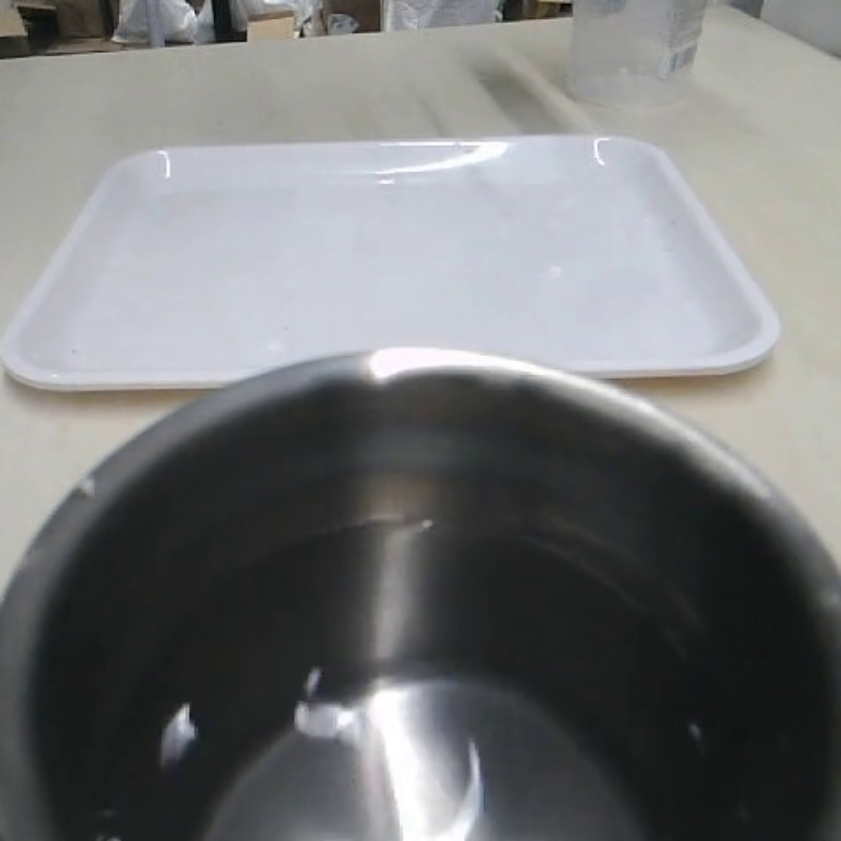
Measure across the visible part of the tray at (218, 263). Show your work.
True size ≈ 26.2 cm
Edge pixels: (46, 269), (732, 252)
Apparent size = sqrt((732 - 46)^2 + (269 - 252)^2) = 686 px
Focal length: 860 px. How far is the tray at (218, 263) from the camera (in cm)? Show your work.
Distance from the camera = focal length * true size / apparent size = 860 * 26.2 / 686 = 32.8 cm
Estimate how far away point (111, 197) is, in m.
0.389
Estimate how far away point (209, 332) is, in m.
0.312
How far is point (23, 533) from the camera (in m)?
0.234
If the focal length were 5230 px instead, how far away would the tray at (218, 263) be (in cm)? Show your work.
Distance from the camera = focal length * true size / apparent size = 5230 * 26.2 / 686 = 199.7 cm
